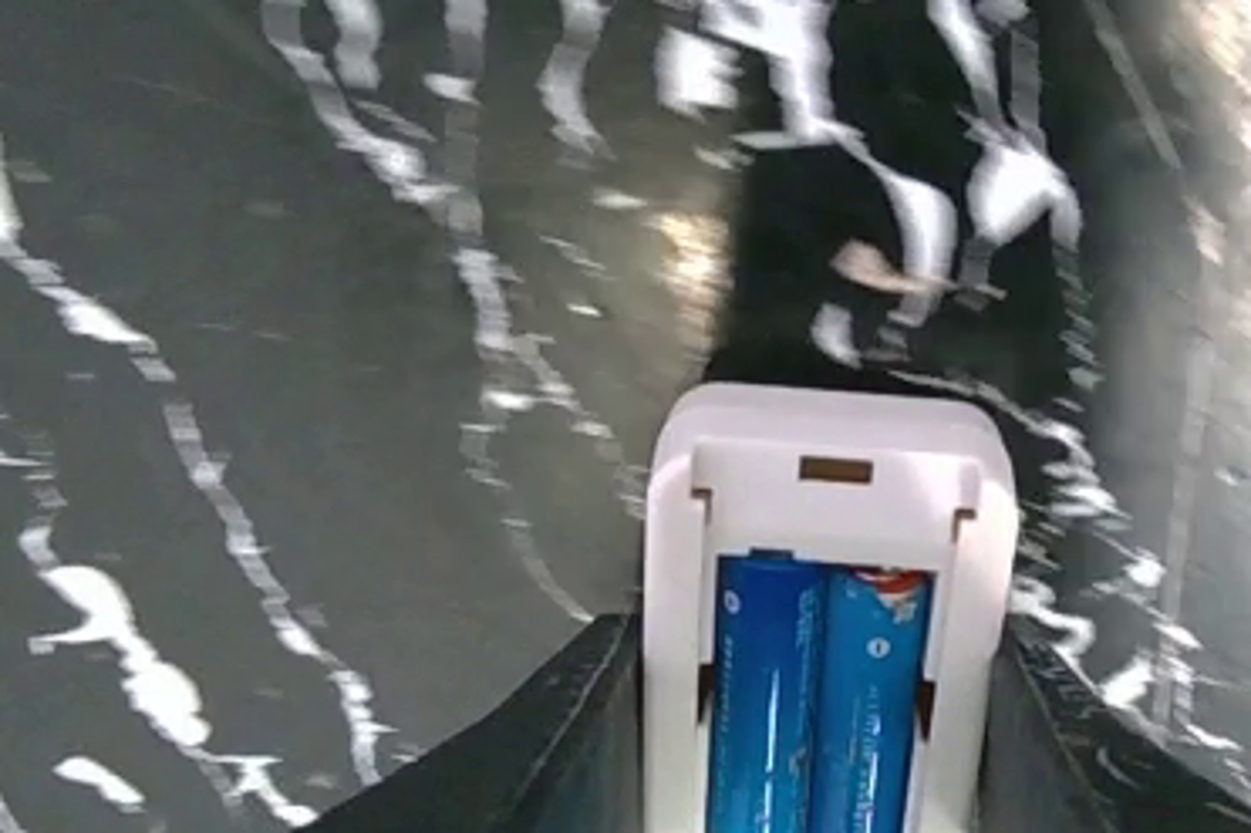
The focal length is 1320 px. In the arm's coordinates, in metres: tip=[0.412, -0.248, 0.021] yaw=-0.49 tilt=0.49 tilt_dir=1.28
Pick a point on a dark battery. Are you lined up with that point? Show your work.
Dark battery: at (767, 595)
Where the gripper would land: (810, 634)
Gap right in the picture ≈ -0.003 m
Gap up in the picture ≈ 0.013 m
Picture right, in the arm's axes = (cos(yaw), sin(yaw)) = (cos(-0.49), sin(-0.49)) = (0.882, -0.471)
Picture up, in the arm's axes = (-sin(yaw), cos(yaw)) = (0.471, 0.882)
Move = gap right × picture right + gap up × picture up = -0.003 × (0.882, -0.471) + 0.013 × (0.471, 0.882) = (0.003, 0.013) m
Target = tip + move = (0.412, -0.248) + (0.003, 0.013) = (0.415, -0.235) m
Distance to move = √(0.003² + 0.013²) = 0.013 m
Lined up (within 0.02 m)? 0.013 < 0.02, so yes
